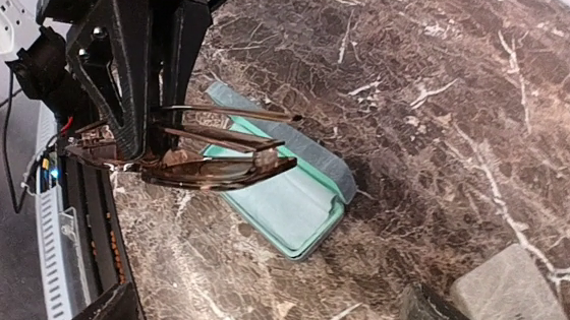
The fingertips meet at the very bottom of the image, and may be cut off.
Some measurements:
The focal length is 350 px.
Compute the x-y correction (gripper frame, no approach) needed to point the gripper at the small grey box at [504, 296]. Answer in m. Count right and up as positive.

(0.170, -0.104)

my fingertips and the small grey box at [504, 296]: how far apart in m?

0.208

